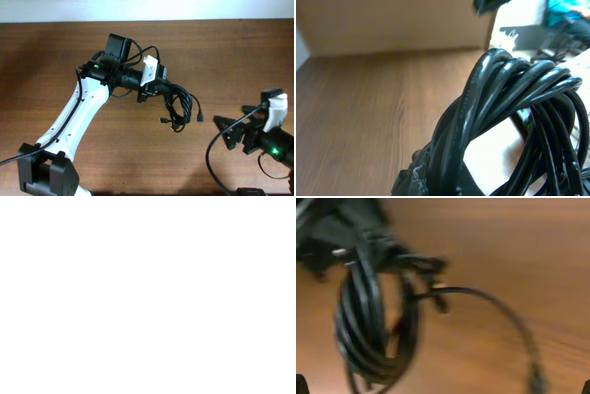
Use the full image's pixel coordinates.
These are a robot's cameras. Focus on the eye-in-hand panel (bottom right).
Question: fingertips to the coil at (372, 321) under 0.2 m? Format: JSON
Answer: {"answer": true}

